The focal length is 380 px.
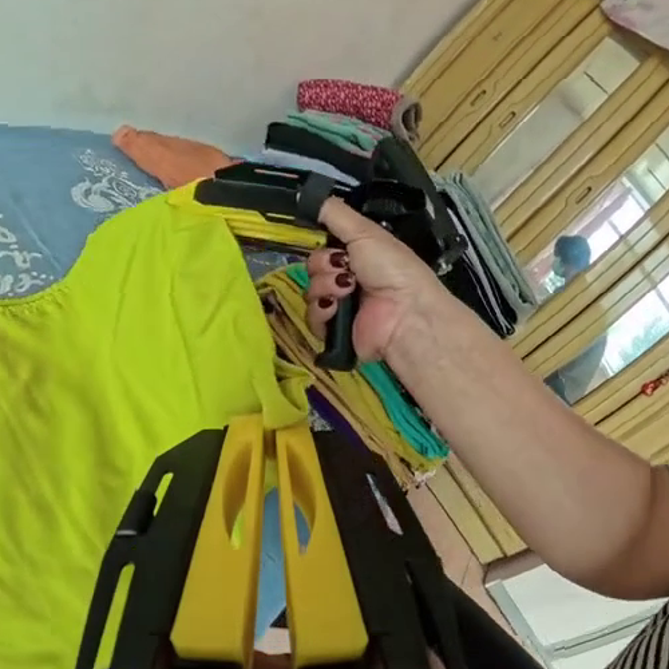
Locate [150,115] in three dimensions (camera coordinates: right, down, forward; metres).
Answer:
(-0.595, -0.815, 1.148)

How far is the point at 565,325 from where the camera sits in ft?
5.94

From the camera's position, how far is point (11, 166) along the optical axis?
0.65 m

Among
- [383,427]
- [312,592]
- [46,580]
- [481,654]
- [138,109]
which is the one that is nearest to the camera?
[312,592]

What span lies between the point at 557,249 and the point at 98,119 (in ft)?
6.68

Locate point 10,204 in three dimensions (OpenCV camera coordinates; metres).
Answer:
(-0.631, -0.318, 0.578)

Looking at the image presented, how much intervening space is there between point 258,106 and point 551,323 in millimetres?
1703

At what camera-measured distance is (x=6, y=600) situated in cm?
19.0

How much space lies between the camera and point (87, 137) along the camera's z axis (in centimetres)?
97.7

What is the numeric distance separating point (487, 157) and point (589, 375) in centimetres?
122.9

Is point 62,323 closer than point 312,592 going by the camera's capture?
No

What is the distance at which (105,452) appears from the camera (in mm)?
371

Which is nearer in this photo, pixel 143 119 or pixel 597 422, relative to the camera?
pixel 143 119

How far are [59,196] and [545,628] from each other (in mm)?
3262

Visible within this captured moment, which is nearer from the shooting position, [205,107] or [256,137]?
[205,107]

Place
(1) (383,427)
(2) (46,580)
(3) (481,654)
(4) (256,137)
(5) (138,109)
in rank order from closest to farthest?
(2) (46,580) < (3) (481,654) < (1) (383,427) < (5) (138,109) < (4) (256,137)

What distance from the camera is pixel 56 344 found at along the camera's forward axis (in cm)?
43.3

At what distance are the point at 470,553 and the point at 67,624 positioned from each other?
2.43 m

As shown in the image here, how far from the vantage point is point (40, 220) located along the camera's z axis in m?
0.61

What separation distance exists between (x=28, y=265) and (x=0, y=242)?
3.36 inches

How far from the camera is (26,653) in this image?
16.7 cm

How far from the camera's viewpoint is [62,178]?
744 millimetres

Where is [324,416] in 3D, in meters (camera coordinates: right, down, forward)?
(-0.018, 0.154, 0.705)
